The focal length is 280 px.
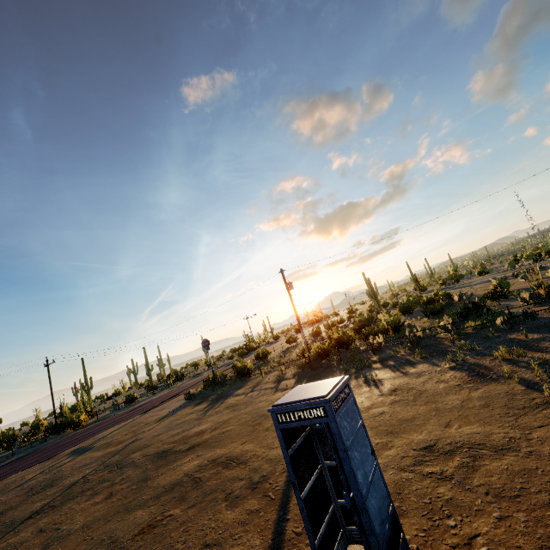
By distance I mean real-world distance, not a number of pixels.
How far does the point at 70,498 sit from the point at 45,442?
2380 centimetres

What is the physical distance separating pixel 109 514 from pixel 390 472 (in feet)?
28.5

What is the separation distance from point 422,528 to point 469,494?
1114mm

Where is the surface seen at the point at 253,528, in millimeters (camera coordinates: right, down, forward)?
(-466, 5382, 5848)

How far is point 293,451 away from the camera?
422cm

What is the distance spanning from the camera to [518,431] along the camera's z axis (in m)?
6.12

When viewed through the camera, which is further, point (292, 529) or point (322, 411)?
point (292, 529)

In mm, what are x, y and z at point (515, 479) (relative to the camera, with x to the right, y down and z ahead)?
(4244, 3607, 4859)

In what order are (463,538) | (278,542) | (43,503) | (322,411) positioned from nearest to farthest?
(322,411)
(463,538)
(278,542)
(43,503)

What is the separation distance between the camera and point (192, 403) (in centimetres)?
2191

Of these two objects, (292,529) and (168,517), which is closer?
(292,529)

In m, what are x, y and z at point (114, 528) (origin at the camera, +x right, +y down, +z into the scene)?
(-4.45, 7.03, 7.64)

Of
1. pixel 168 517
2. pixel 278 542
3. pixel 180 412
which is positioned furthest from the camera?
pixel 180 412

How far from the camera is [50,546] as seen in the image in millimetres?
7867

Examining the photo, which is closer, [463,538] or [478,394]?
[463,538]

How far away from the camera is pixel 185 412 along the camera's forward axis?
19641 mm

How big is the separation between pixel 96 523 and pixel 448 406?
11.2 meters

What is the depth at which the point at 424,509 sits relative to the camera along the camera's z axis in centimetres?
490

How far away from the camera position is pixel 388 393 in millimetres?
11023

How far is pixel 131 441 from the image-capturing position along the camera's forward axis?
16.1 metres

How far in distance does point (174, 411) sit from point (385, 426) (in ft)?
58.5

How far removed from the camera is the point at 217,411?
1688 centimetres

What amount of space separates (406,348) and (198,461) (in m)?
12.9
